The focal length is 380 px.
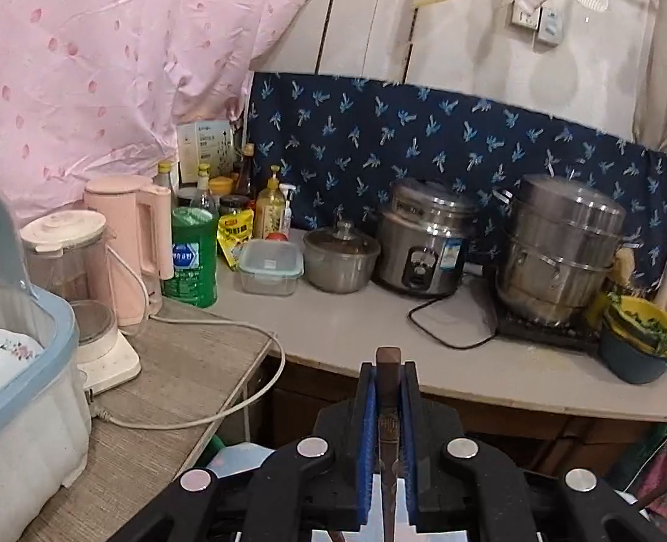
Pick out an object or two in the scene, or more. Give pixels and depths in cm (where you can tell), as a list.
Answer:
- blender (75, 280): 45.7 cm
- dark brown chopstick (388, 467)

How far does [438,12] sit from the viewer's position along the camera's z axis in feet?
3.20

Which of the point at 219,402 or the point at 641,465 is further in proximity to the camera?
the point at 641,465

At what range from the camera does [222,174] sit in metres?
1.10

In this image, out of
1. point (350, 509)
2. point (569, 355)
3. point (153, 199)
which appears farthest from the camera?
point (569, 355)

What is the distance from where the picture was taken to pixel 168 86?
2.527ft

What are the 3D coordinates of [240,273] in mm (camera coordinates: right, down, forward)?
(-208, 6, 839)

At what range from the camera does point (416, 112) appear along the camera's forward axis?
3.319 feet

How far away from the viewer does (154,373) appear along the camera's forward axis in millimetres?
528

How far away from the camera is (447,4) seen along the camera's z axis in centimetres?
95.7

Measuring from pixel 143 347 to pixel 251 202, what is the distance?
0.55 metres

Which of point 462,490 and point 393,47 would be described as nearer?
point 462,490

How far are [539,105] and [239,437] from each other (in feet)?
4.11

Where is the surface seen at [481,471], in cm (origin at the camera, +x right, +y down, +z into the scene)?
(2.9, 4.1, 6.5)

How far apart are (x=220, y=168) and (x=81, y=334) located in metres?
0.73

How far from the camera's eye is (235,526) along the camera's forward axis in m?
0.07

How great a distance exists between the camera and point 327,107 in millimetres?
1078

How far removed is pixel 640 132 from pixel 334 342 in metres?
1.19
